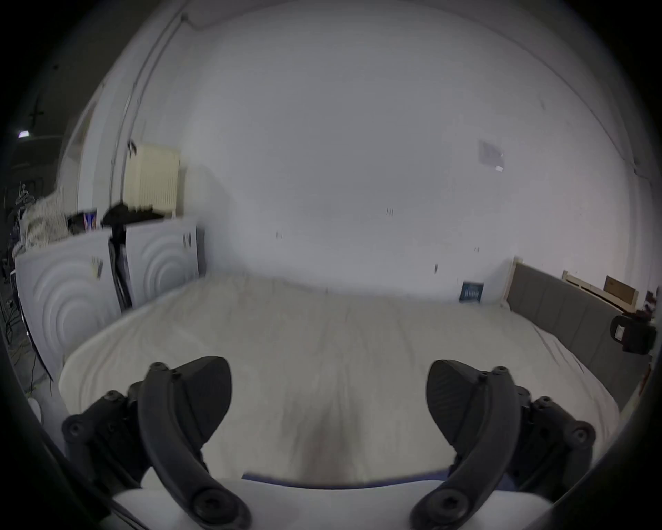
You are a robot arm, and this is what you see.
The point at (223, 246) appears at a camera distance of 1.269 m.
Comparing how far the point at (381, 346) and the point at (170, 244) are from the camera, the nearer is the point at (381, 346).
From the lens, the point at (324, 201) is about 1.103 m away.
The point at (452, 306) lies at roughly 0.962 m from the camera.
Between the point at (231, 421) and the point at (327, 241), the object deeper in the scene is the point at (327, 241).
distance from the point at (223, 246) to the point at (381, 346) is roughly 1.220 m
